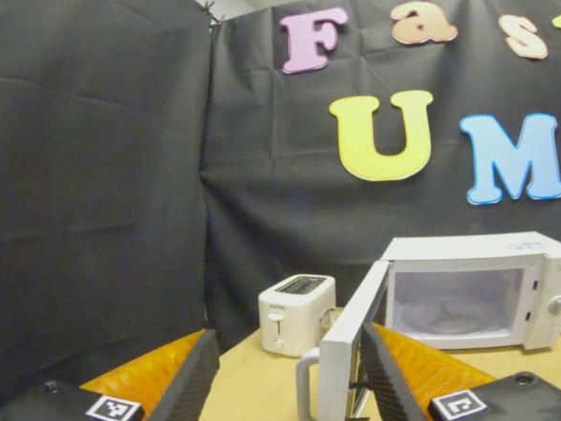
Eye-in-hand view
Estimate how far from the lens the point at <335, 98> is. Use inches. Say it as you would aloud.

Thirty-nine inches.

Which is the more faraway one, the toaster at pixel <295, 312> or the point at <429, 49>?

The point at <429, 49>.

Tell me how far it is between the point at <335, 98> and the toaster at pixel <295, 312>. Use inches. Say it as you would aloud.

Thirty-two inches.

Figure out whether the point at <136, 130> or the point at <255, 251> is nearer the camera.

The point at <136, 130>.

